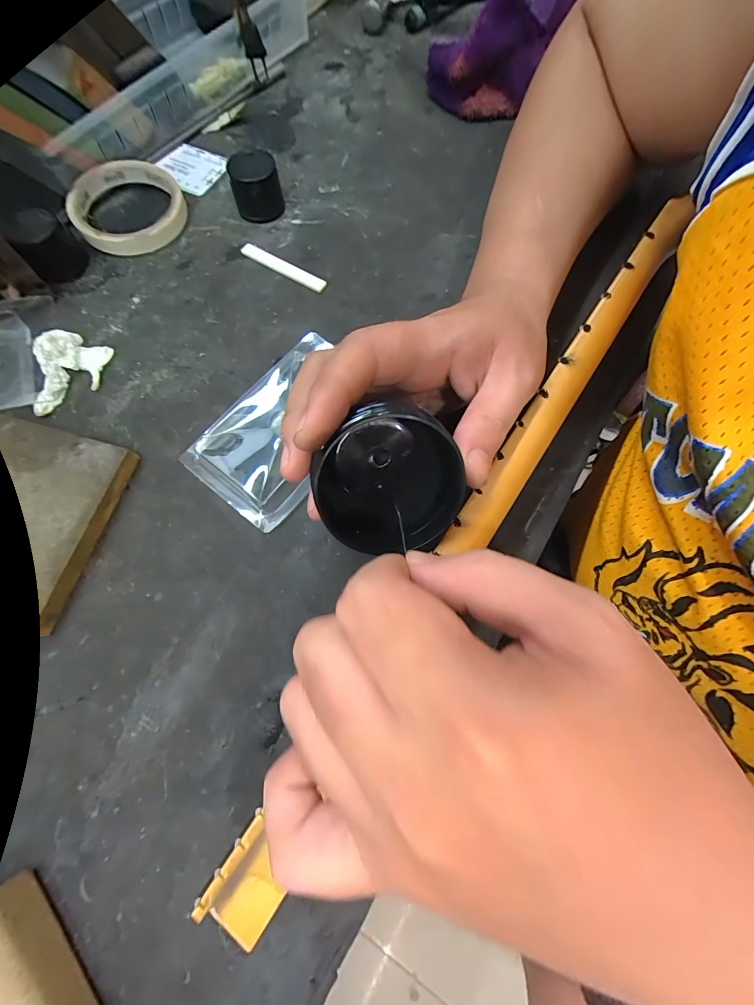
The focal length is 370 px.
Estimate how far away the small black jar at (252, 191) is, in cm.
31.6
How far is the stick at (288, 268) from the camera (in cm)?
30.8
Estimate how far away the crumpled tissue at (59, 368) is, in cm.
27.0
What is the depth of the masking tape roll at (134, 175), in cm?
32.1
